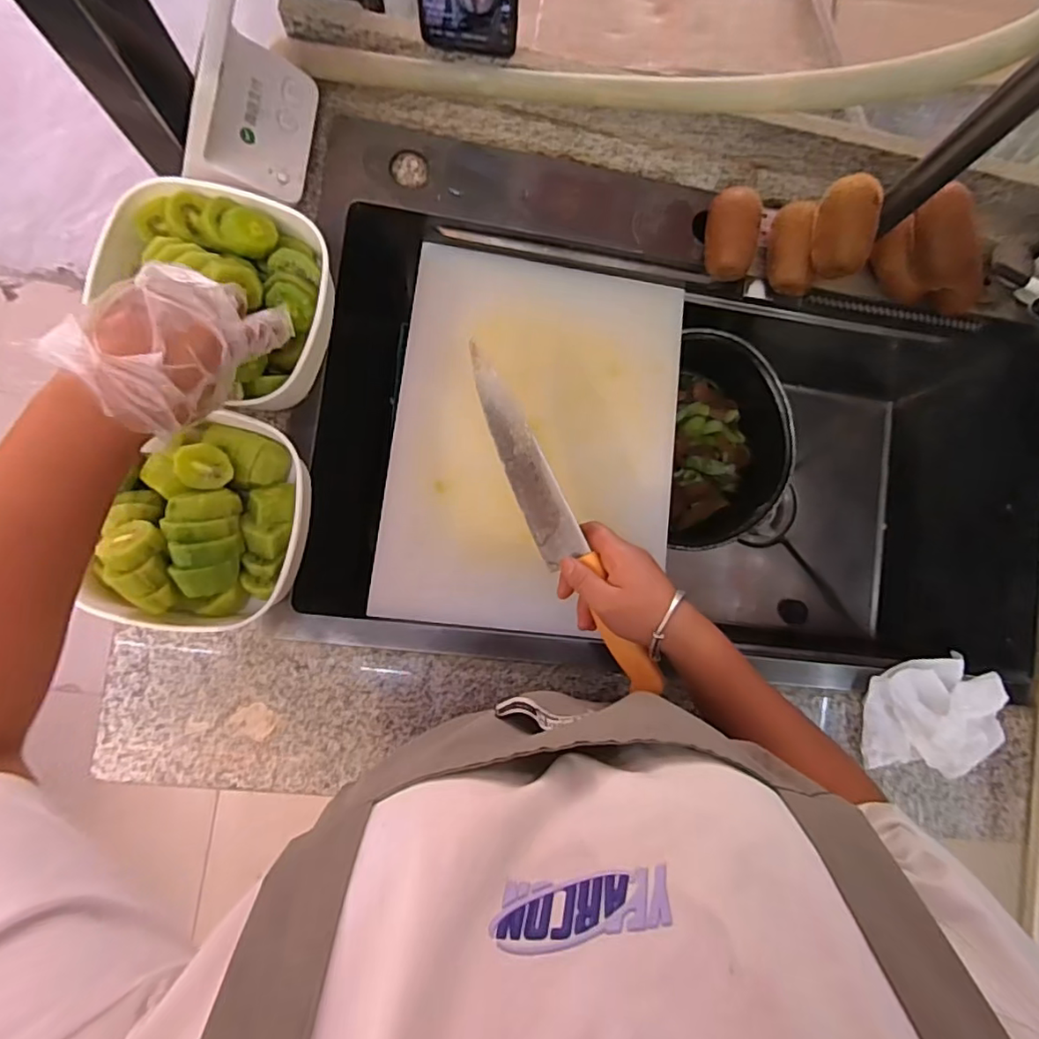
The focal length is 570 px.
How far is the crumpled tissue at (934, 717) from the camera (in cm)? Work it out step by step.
Edges: (862, 703), (1008, 703)
Actual size across the view ≈ 13.5 cm
Size in pixels = 1008 − 862 = 146 px
Depth = focal length × actual size ÷ size in pixels = 570 × 13.5 ÷ 146 = 52.7 cm
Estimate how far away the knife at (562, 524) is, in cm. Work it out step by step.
Edges: (471, 343), (656, 693)
Actual size across the view ≈ 31.7 cm
Size in pixels = √((656 − 471)² + (693 − 343)²) = 396 px
Depth = focal length × actual size ÷ size in pixels = 570 × 31.7 ÷ 396 = 45.6 cm
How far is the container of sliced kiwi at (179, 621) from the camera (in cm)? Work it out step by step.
Edges: (276, 428), (118, 624)
Actual size across the view ≈ 19.8 cm
Size in pixels = √((276 − 118)² + (624 − 428)²) = 252 px
Depth = focal length × actual size ÷ size in pixels = 570 × 19.8 ÷ 252 = 44.8 cm
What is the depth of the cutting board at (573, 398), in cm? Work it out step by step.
Edges: (564, 266), (509, 630)
Actual size across the view ≈ 34.7 cm
Size in pixels = √((564 − 509)² + (630 − 266)²) = 368 px
Depth = focal length × actual size ÷ size in pixels = 570 × 34.7 ÷ 368 = 53.7 cm
